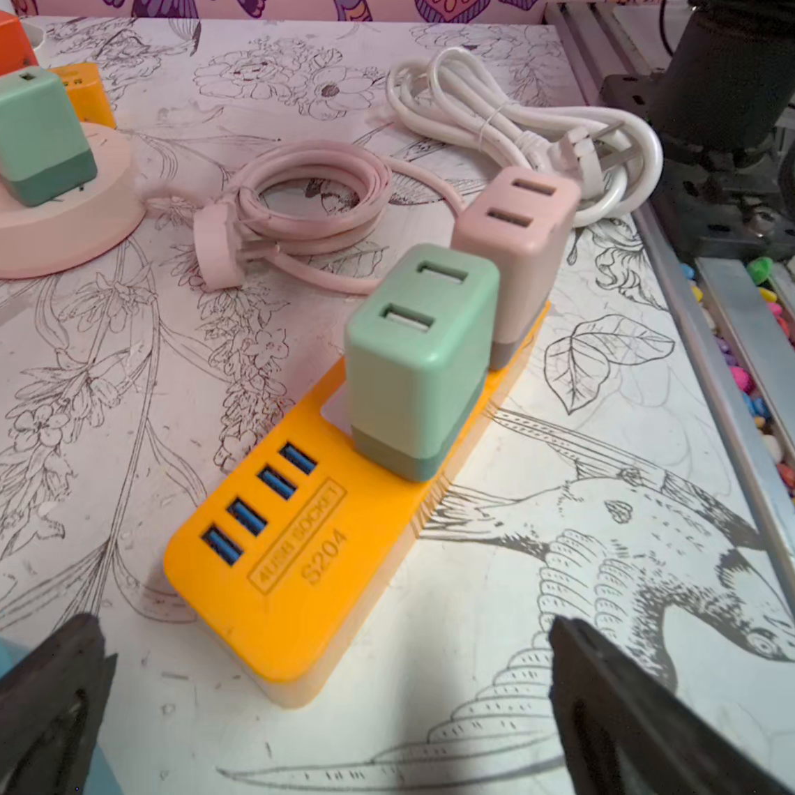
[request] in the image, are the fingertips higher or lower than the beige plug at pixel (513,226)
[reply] lower
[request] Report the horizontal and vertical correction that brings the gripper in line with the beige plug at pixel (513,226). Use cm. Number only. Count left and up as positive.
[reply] [-5.1, 6.4]
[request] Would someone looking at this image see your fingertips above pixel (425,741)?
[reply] yes
